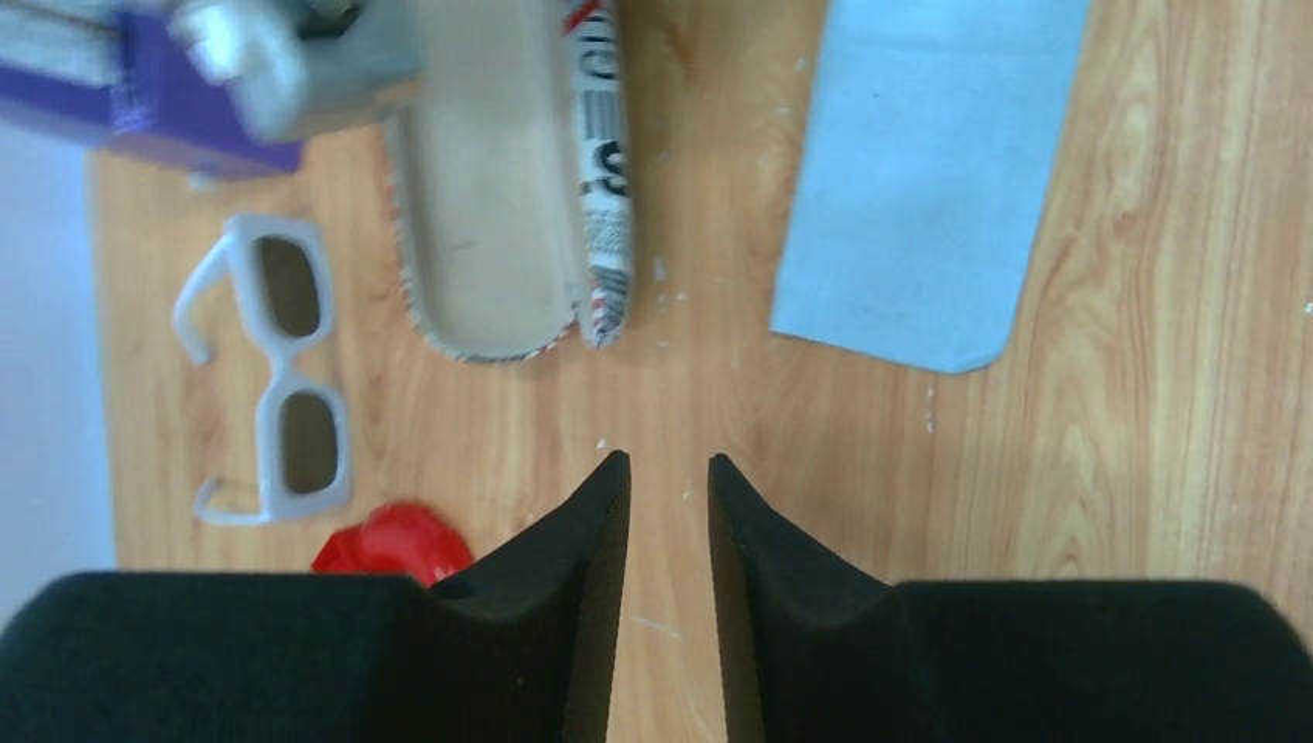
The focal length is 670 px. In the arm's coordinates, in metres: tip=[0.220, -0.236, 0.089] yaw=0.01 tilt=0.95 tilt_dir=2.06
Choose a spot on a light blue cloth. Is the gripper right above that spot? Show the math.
Light blue cloth: at (945, 73)
Spot straight below the gripper: (800, 425)
Error right in the image ≈ 0.041 m
Error up in the image ≈ 0.101 m
Image right, in the arm's axes = (cos(yaw), sin(yaw)) = (cos(0.01), sin(0.01)) = (1.000, 0.010)
Image up, in the arm's axes = (-sin(yaw), cos(yaw)) = (-0.010, 1.000)
Move = error right × image right + error up × image up = 0.041 × (1.000, 0.010) + 0.101 × (-0.010, 1.000) = (0.040, 0.101) m
Goal = tip + move = (0.220, -0.236) + (0.040, 0.101) = (0.260, -0.135) m
Length of the move = √(0.040² + 0.101²) = 0.109 m
Lined up (within 0.02 m)? 0.109 ≥ 0.02, so no
